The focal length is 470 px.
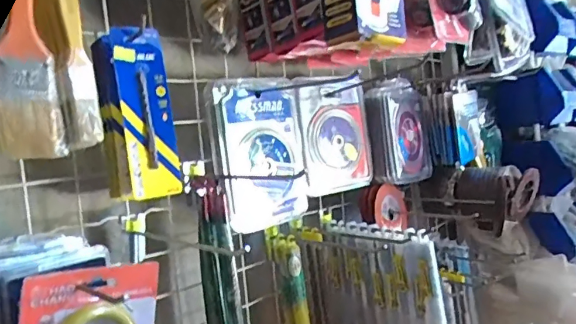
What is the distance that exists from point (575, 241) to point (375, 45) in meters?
0.78

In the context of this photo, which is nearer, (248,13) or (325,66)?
(248,13)

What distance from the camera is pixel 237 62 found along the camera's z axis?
0.67m

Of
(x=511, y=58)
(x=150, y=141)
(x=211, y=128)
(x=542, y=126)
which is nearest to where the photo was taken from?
(x=150, y=141)

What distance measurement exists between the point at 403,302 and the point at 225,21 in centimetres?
41.4

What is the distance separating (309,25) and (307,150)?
217 millimetres

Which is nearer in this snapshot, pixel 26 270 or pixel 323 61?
pixel 26 270

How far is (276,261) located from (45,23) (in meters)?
0.41

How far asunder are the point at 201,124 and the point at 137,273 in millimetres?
240

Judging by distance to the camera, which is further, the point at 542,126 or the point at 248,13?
the point at 542,126

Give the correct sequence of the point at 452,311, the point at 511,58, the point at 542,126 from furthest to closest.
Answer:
1. the point at 542,126
2. the point at 511,58
3. the point at 452,311

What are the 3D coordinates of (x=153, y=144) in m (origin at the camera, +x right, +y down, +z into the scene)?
(-0.132, -0.017, 0.461)

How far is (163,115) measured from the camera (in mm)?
468

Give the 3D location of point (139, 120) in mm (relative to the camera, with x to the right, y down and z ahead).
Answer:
(-145, -41, 457)

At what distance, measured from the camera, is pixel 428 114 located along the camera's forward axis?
2.779 feet

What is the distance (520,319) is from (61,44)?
0.91 metres

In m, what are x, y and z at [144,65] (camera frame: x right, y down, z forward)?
(-0.142, -0.096, 0.462)

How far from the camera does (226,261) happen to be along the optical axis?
54.2cm

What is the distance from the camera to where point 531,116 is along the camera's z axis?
987 mm

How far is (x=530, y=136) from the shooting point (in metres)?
1.03

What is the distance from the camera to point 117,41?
45.4 centimetres

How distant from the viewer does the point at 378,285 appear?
650mm

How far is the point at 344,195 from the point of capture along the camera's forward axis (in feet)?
2.45
